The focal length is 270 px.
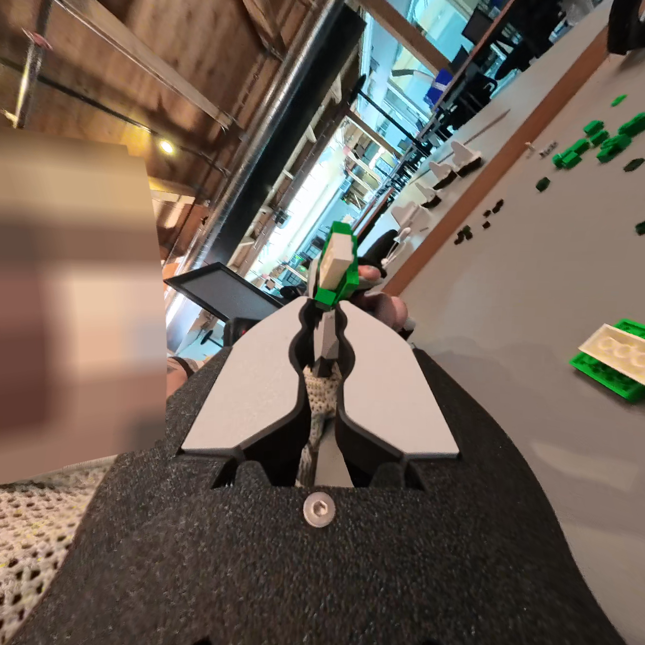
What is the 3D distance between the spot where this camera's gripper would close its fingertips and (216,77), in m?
5.017

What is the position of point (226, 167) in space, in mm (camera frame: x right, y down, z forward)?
(-1681, -2712, 4743)

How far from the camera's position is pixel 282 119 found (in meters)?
4.504

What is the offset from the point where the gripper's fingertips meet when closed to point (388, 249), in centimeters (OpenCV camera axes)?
(14.7, -15.4, 46.4)

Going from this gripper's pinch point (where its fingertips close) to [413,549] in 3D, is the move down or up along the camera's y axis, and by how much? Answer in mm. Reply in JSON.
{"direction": "down", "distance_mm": 47}

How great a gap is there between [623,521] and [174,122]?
4.811 meters

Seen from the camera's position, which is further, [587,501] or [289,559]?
[587,501]

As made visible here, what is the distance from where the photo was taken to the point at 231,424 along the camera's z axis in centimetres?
6.8

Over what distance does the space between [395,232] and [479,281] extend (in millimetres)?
364

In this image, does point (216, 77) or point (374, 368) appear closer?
point (374, 368)

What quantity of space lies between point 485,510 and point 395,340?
55 millimetres

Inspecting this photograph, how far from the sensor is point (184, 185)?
4366 mm

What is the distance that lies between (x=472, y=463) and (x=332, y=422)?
1.137ft

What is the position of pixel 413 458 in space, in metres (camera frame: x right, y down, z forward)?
(0.021, 0.031, 0.062)

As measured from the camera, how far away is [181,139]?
12.542 feet

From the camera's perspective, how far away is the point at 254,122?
4.123m

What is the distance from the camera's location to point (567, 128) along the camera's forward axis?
12.96 inches

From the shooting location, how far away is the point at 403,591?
40mm

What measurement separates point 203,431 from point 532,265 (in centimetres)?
27.5

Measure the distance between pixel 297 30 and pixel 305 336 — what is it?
5864 mm

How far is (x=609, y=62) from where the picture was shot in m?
0.340

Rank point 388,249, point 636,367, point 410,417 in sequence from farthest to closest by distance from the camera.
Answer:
point 388,249
point 636,367
point 410,417

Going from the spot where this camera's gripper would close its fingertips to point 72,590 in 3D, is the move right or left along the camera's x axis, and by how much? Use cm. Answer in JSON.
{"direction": "left", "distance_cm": 4.0}

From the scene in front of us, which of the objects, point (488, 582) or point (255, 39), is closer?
point (488, 582)

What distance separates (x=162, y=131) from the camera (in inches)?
136.47

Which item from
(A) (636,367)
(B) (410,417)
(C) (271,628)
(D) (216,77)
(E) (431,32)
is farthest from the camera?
(E) (431,32)

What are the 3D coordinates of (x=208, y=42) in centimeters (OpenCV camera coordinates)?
(-135.6, -334.2, 322.6)
